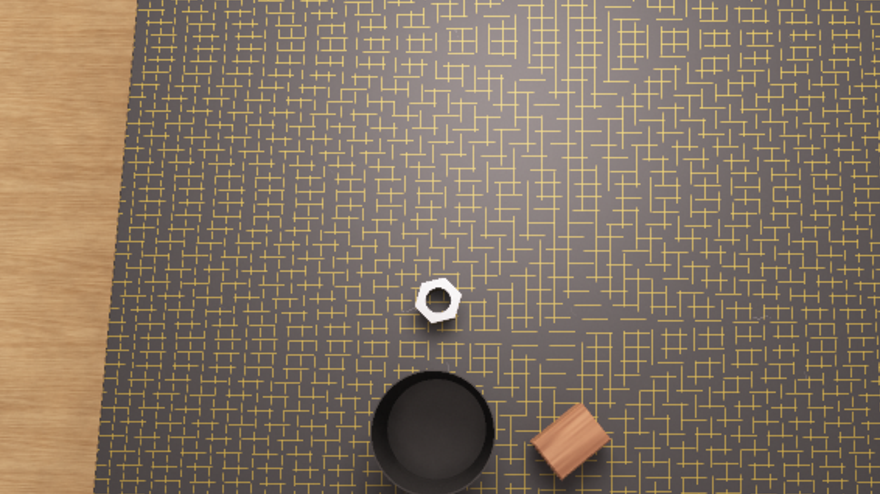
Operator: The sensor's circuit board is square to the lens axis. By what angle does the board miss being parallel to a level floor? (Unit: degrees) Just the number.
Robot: 12
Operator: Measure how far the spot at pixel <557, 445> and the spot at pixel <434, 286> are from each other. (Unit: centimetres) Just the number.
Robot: 15
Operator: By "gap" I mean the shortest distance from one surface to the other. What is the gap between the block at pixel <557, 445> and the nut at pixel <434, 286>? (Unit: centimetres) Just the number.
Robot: 11
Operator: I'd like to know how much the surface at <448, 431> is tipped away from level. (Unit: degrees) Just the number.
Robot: 0
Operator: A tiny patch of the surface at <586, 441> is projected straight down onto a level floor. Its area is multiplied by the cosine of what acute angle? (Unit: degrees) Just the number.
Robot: 0
